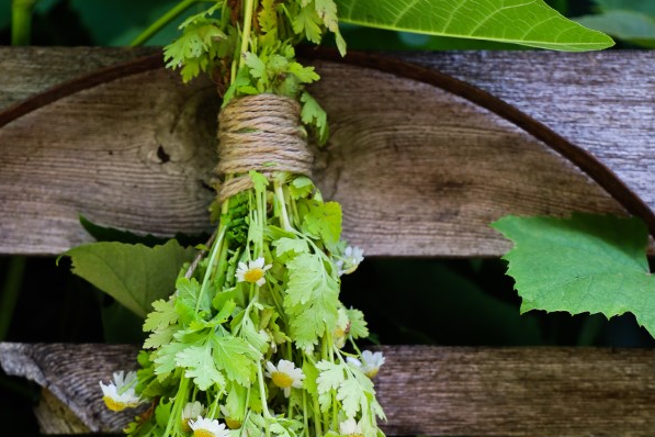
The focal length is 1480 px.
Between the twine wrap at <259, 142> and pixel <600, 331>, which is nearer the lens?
the twine wrap at <259, 142>

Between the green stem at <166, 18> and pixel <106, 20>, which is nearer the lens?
the green stem at <166, 18>

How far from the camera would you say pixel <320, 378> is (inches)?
23.1 inches

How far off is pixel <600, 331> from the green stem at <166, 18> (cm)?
34.4 centimetres

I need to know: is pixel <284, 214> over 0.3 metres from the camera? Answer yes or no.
yes

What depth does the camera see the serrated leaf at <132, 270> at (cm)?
65.2 centimetres

